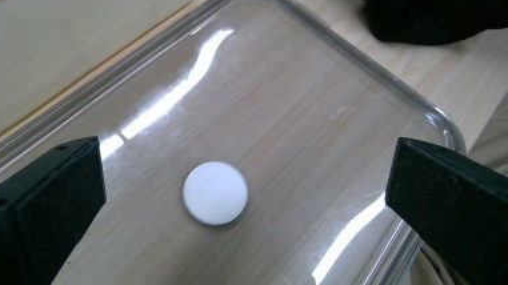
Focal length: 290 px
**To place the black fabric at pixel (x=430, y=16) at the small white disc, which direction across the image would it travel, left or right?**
left

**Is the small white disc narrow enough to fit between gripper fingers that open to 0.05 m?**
yes

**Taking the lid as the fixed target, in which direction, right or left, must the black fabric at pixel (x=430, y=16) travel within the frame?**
left

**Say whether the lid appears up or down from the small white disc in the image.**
up

